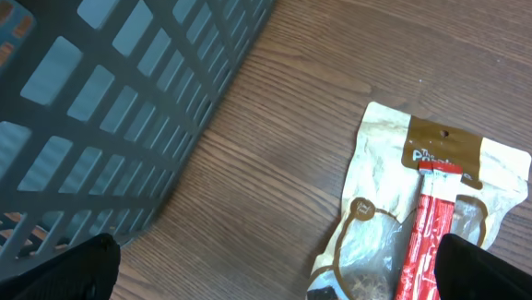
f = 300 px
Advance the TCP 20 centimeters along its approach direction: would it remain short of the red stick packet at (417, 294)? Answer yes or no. No.
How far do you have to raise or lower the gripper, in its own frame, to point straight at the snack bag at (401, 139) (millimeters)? Down: 51 millimeters.
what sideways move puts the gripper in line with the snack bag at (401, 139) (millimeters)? Right: 127 millimeters.
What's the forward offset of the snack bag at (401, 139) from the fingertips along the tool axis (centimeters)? 19.5 centimeters.
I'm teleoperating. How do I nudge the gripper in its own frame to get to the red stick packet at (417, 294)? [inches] Right: 4.5 inches, down: 5.3 inches and forward: 3.5 inches.
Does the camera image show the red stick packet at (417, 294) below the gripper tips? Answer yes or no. Yes.
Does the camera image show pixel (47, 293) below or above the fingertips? Below.
